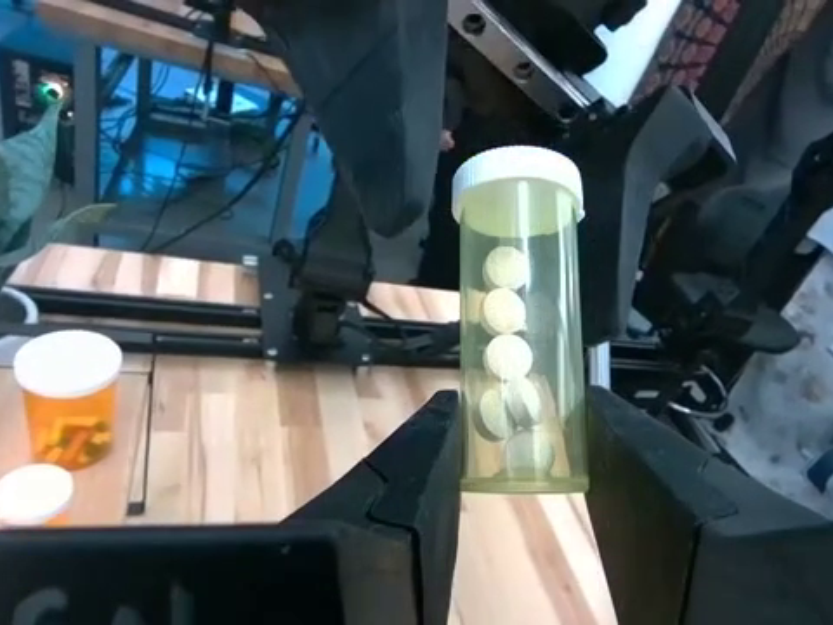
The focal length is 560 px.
Input: If this photo were flipped top-to-bottom, would the pale greenish medicine bottle seen at 518,183 be to the left or right of the white cap seen at 66,361?
Output: Right
Input: Horizontally speaking, is the white cap seen at 66,361 between the pale greenish medicine bottle seen at 518,183 and the left edge of the image?
Output: Yes
Input: If the lens is focused on the white cap seen at 66,361, should I tell the photographer to turn the focus farther or nearer to sharpen the pale greenish medicine bottle seen at 518,183?
Output: Nearer
